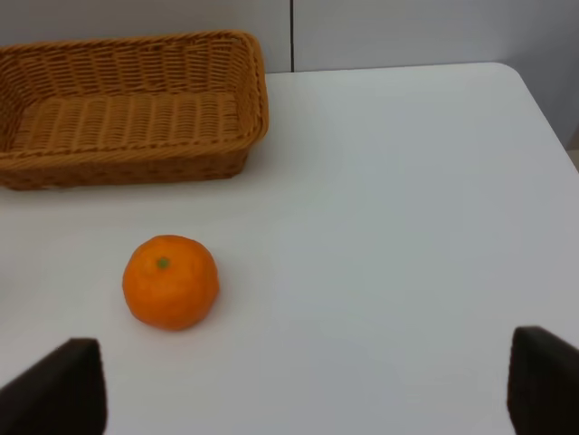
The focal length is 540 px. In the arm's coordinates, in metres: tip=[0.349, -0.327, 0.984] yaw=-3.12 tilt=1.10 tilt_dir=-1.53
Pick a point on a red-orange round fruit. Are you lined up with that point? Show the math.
Red-orange round fruit: at (169, 278)
Going straight down, the gripper lands: below the image
Offset right in the image: about -0.103 m
Offset up in the image: about 0.181 m
Image right, in the arm's axes = (cos(yaw), sin(yaw)) = (cos(-3.12), sin(-3.12)) = (-1.000, -0.022)
Image up, in the arm's axes = (-sin(yaw), cos(yaw)) = (0.022, -1.000)
Move = offset right * image right + offset up * image up = -0.103 * (-1.000, -0.022) + 0.181 * (0.022, -1.000) = (0.107, -0.179) m
Target = tip + move = (0.349, -0.327) + (0.107, -0.179) = (0.456, -0.506) m
Distance to move = sqrt(0.107^2 + (-0.179)^2) = 0.209 m
Lined up (within 0.02 m)? 0.209 >= 0.02, so no
